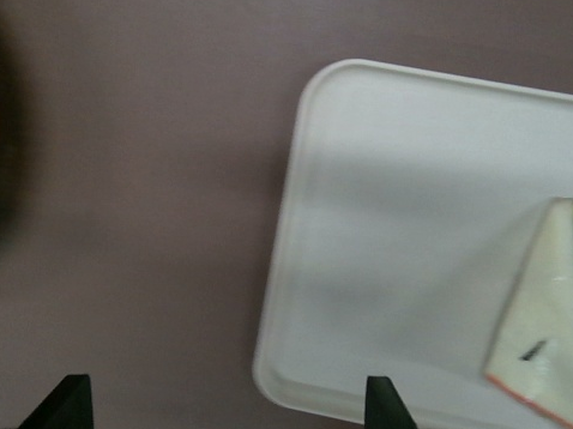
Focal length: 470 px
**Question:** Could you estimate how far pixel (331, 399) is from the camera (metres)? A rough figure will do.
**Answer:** Pixel (331, 399) sits about 0.37 metres away.

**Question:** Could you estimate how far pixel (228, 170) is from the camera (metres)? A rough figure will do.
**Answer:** Pixel (228, 170) sits about 0.33 metres away.

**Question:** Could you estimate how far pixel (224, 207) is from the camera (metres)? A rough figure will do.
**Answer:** Pixel (224, 207) sits about 0.34 metres away.

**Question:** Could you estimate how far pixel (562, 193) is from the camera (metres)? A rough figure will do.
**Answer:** Pixel (562, 193) sits about 0.31 metres away.

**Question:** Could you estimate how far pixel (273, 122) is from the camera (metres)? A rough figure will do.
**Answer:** Pixel (273, 122) sits about 0.31 metres away.

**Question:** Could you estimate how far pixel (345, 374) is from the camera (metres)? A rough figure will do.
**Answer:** Pixel (345, 374) sits about 0.36 metres away.

